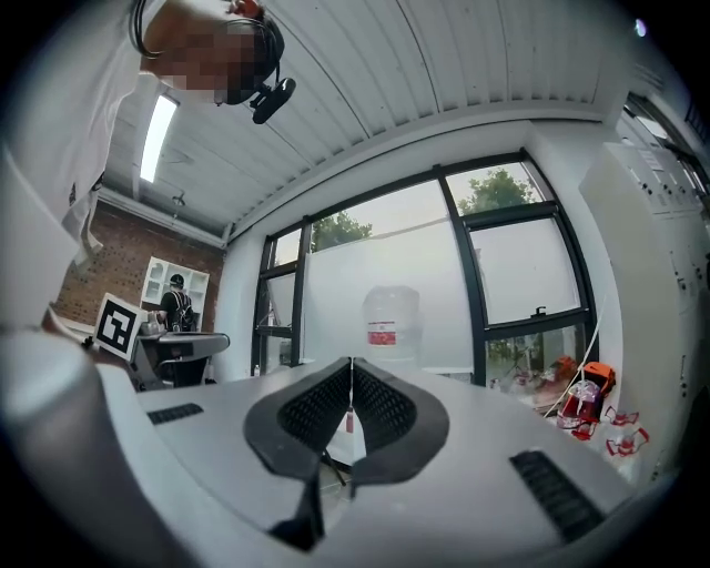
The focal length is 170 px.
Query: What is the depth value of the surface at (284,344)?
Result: 6.7 feet
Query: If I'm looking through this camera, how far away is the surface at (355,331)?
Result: 4.9 feet
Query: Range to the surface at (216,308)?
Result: 8.4 feet
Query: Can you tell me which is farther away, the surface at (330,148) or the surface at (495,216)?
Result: the surface at (330,148)
